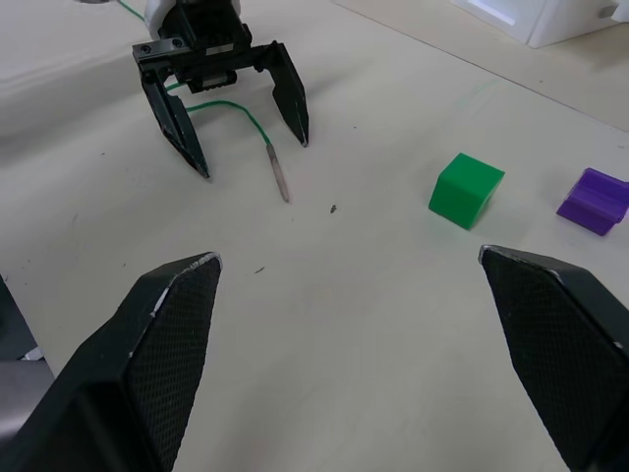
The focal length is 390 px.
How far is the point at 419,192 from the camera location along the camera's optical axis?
0.817ft

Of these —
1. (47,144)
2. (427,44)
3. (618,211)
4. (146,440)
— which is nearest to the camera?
(146,440)

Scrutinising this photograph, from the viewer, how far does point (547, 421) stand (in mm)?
75

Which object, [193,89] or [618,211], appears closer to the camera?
[618,211]

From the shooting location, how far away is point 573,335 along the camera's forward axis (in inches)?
2.61

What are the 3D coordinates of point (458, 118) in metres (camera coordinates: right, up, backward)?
(0.114, 0.090, -0.303)

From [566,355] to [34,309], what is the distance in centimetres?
22.5

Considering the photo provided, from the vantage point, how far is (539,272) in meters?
0.076

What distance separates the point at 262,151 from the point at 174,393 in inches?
8.50

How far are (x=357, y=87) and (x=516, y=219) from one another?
0.173 m

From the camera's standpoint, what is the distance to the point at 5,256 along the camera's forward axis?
0.702ft

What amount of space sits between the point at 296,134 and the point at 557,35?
311 mm

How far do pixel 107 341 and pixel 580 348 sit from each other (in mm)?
79

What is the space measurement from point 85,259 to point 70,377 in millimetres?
183

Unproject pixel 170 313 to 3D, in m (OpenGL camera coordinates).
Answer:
(-0.026, -0.015, -0.070)

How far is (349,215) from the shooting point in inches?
9.14

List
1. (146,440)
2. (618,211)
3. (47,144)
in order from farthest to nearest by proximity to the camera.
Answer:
(47,144)
(618,211)
(146,440)

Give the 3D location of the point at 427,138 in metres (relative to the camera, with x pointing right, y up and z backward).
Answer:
(0.084, 0.070, -0.286)

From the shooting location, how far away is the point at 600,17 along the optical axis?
1.258 ft

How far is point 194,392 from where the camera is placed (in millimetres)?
83

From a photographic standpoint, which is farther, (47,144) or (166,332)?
(47,144)

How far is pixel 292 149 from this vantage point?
0.891 feet

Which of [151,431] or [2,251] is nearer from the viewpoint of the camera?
[151,431]
